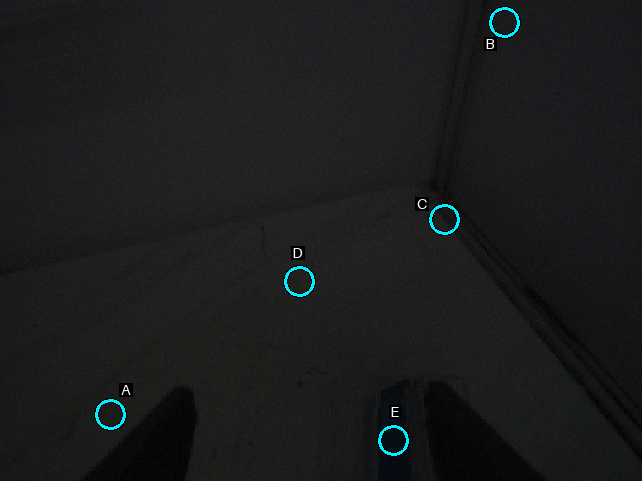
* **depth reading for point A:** 29.5cm.
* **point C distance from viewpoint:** 49.3cm.
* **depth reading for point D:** 39.7cm.
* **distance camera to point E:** 23.1cm.
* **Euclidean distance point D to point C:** 26.3cm.
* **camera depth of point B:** 36.9cm.
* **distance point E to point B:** 44.9cm.
